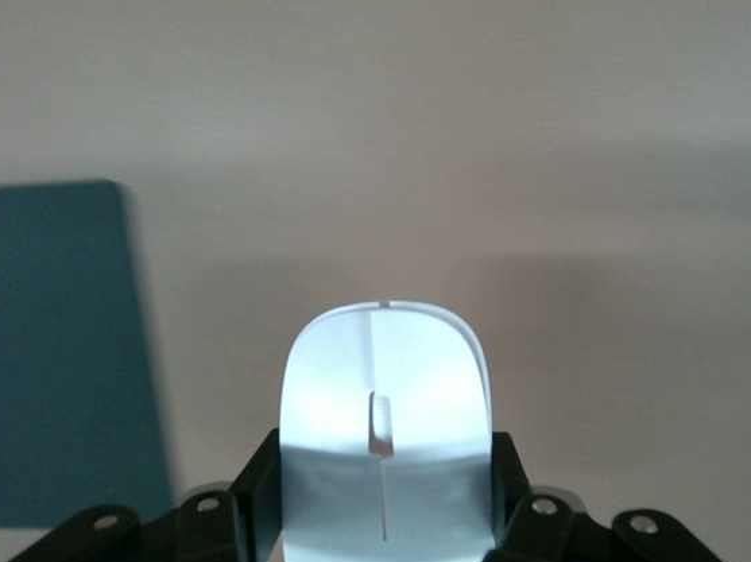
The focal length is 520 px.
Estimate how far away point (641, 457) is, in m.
0.279
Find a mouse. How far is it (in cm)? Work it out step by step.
Position in the image: (386, 411)
Edges: (281, 448), (491, 445)
Size in the image = sqrt((491 - 281)**2 + (448 - 445)**2) = 210 px
Real size ~ 5.5 cm
Depth = focal length * real size / size in the image = 520 * 5.5 / 210 = 13.6 cm
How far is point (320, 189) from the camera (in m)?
0.261
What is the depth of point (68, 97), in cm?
26.1
